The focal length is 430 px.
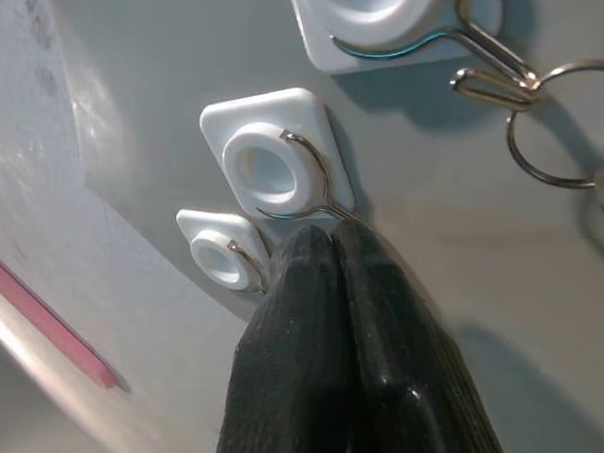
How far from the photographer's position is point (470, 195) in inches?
3.96

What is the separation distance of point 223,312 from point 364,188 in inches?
5.60

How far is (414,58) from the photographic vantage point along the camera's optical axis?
3.32 inches

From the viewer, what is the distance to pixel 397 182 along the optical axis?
0.111m

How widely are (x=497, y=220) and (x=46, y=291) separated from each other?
1.805ft

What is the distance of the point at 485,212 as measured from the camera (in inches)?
3.98

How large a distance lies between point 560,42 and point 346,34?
38 mm

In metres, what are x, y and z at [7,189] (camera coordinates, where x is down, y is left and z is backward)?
(-0.032, 0.257, -0.371)

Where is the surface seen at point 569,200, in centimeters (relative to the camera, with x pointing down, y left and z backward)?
(-0.6, -5.6, -8.9)

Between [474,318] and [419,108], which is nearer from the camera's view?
[419,108]

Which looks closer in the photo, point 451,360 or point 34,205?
point 451,360

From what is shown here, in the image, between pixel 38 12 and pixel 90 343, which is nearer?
pixel 38 12

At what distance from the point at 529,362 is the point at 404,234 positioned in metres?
0.053

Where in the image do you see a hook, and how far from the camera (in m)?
(303, 174), 0.121 m

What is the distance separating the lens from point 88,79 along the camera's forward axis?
18.0 cm

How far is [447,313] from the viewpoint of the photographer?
130 millimetres

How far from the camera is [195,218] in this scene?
0.576 ft

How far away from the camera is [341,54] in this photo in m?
0.092
